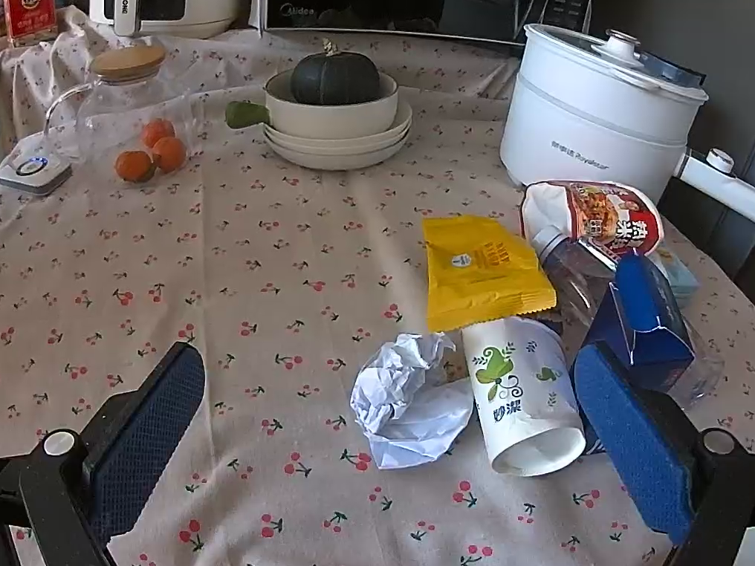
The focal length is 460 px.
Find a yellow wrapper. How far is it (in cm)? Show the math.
Position in the image: (485, 273)
Endpoints: (428, 275), (538, 265)
Apparent size = √((538 - 428)² + (275 - 265)²) = 110 px
Physical size ≈ 7.0 cm
Depth = focal length × physical size / apparent size = 460 × 7.0 / 110 = 29.3 cm
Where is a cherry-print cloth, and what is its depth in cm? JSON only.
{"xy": [270, 548], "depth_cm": 18.6}
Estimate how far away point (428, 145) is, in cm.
57.5
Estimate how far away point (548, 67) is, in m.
0.439
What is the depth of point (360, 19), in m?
0.533
